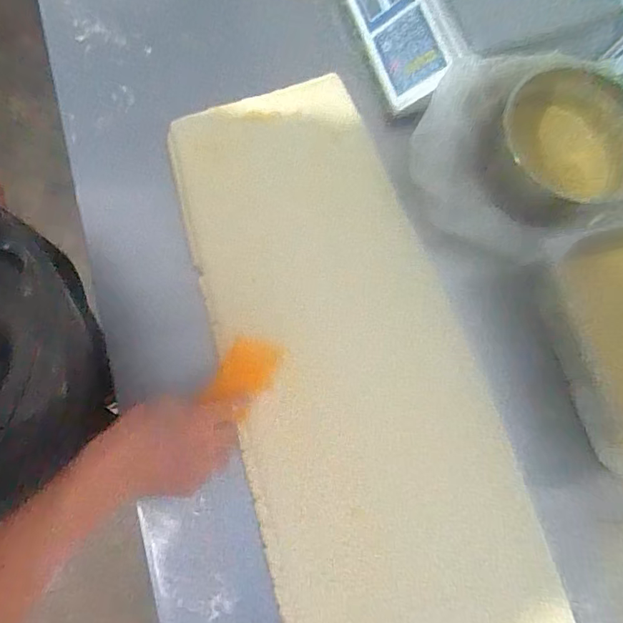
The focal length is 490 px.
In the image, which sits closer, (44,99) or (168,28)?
(168,28)

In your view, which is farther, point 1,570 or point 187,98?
point 187,98

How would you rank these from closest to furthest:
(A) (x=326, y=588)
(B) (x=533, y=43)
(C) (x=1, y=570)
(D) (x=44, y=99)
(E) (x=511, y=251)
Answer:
1. (C) (x=1, y=570)
2. (A) (x=326, y=588)
3. (E) (x=511, y=251)
4. (B) (x=533, y=43)
5. (D) (x=44, y=99)

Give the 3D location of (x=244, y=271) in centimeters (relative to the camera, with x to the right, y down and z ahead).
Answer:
(-10.0, -6.1, 69.9)

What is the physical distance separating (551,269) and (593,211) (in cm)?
13.0

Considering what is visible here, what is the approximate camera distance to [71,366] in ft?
1.753

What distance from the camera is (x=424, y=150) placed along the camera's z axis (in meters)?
0.664

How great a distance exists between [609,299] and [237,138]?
1.919 ft

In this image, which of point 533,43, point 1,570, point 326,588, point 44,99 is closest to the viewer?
point 1,570

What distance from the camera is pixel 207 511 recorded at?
60.2 centimetres

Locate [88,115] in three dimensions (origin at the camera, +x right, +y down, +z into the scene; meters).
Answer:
(-0.340, -0.300, 0.684)

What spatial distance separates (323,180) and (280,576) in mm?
511

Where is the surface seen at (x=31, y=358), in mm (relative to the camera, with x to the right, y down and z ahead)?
(-261, 43, 432)

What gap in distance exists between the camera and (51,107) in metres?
1.518

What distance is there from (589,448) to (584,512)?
0.259ft

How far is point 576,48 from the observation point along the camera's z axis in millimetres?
743

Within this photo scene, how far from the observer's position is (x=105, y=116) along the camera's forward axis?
68.7cm

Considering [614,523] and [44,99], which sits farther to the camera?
[44,99]

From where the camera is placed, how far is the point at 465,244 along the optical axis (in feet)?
2.289

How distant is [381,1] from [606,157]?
1.299 ft

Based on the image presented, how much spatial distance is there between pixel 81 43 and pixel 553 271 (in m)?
0.764

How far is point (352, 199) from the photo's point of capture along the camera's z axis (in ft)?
2.308

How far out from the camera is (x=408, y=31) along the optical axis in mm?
701
